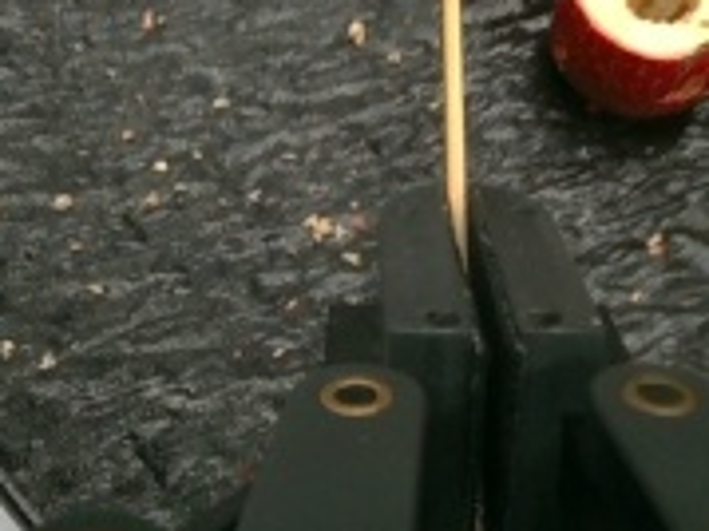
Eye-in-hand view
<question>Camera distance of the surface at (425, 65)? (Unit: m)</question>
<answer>approx. 0.144 metres</answer>
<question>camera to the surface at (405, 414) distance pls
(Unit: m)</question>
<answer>approx. 0.070 metres</answer>
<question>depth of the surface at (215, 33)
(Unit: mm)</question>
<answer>approx. 141 millimetres</answer>
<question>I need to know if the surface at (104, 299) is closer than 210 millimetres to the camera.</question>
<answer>yes</answer>
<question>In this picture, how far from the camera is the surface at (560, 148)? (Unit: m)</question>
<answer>approx. 0.139 metres</answer>
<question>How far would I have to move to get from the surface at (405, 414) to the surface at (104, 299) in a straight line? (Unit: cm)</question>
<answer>approx. 6.0 centimetres</answer>
